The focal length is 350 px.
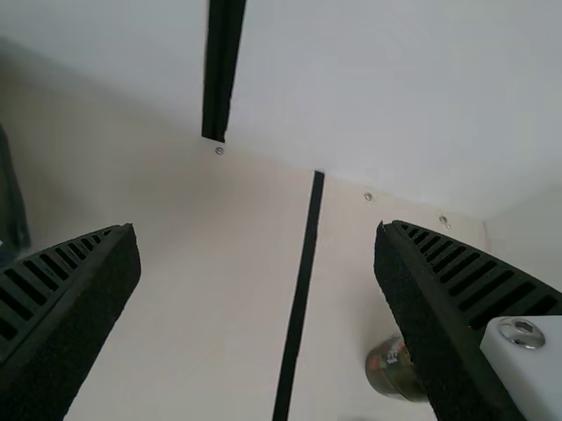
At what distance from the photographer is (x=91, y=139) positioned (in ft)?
1.67

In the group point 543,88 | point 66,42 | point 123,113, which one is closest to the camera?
point 543,88

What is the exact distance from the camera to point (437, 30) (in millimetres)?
358

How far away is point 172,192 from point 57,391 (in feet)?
1.46

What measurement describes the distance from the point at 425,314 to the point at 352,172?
0.51 meters

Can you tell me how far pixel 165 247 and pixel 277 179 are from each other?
20.3cm

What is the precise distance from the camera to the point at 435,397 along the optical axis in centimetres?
7.2

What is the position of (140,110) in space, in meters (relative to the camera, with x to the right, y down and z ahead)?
(-0.220, -0.155, 0.537)

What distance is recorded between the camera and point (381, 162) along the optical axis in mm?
538

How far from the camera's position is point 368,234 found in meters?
0.54

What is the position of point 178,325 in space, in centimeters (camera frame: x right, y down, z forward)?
(-12.4, 13.9, 41.3)

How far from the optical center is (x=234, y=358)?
411 mm

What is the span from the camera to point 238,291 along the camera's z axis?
45.0 centimetres

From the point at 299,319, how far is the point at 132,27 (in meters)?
0.42

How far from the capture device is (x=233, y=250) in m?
0.48

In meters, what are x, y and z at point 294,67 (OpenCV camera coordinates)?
(0.016, -0.176, 0.426)

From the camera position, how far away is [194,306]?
428mm

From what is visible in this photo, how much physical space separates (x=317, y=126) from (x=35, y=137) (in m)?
0.41

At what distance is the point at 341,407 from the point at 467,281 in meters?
0.40

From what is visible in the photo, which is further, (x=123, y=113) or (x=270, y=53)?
(x=123, y=113)

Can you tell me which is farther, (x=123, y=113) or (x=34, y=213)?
(x=123, y=113)

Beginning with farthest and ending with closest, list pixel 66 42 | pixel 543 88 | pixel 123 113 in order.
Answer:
pixel 123 113 → pixel 66 42 → pixel 543 88

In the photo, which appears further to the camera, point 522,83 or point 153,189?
point 153,189
